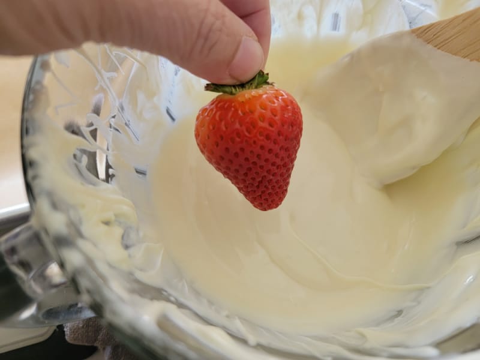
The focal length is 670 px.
Range to the strawberry at <251, 138>?
1) 8.9 inches
2) 4.2 inches
-> 1)
Would you say the strawberry stem lies more than 5.8 inches from where the camera is?
1) No
2) Yes
-> 2)
If you measured straight from the strawberry stem at <241, 87> to the strawberry at <251, 138> with a ruler, what would you get?
-> 0.7 inches
How far is pixel <373, 66> from where the picture was taken?
1) 18.8 inches
2) 11.9 inches
-> 2)
Pick the nearer of pixel <275, 301> and pixel <51, 297>.
1) pixel <51, 297>
2) pixel <275, 301>
-> 1)
Tell me how far into the scene pixel <35, 29> sits, measured from the camera.
1) 7.2 inches
2) 4.9 inches
-> 1)
